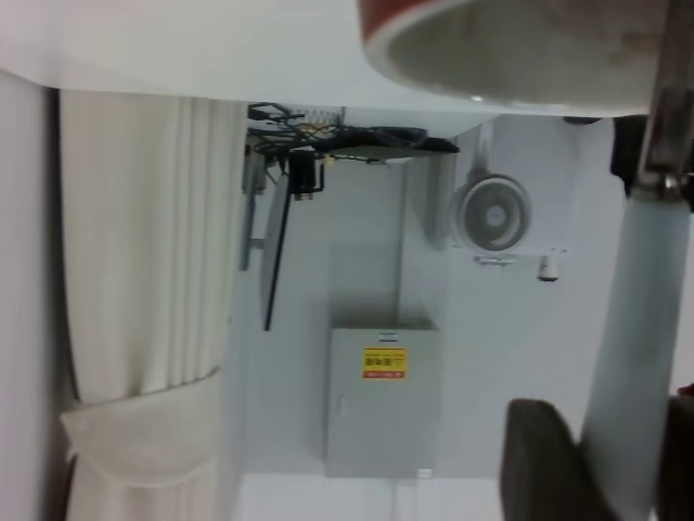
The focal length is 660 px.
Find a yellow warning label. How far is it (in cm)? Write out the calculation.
Position in the image: (384, 363)
Endpoints: (363, 363), (407, 363)
Apparent span = 407 - 363 = 44 px
True span ≈ 14.0 cm
Distance from the camera = focal length · true span / apparent span = 660 · 14.0 / 44 = 210.0 cm
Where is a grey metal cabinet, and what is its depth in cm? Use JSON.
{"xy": [382, 403], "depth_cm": 214.3}
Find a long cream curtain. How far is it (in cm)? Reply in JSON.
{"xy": [141, 271], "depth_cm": 61.9}
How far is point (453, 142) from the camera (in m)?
1.28
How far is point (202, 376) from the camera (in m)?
0.69
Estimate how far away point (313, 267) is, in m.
2.13
